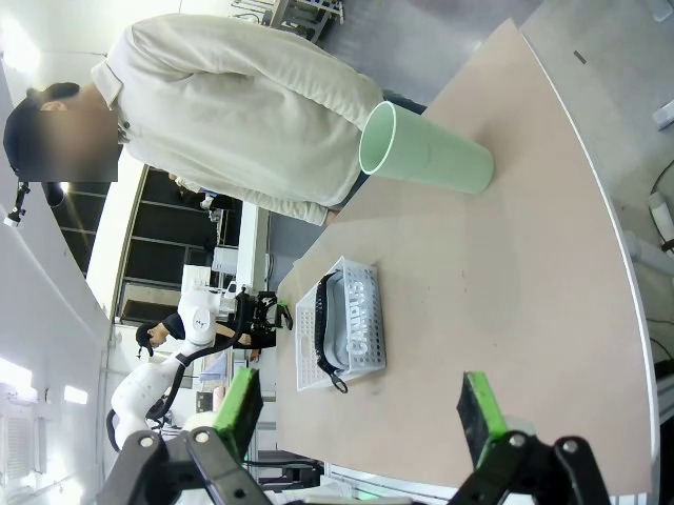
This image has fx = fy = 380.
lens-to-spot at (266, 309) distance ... 121 cm
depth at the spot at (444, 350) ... 47 cm
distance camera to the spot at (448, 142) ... 38 cm
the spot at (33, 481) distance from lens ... 266 cm
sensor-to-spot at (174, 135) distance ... 71 cm
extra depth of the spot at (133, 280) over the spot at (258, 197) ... 385 cm
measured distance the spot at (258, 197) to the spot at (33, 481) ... 424 cm
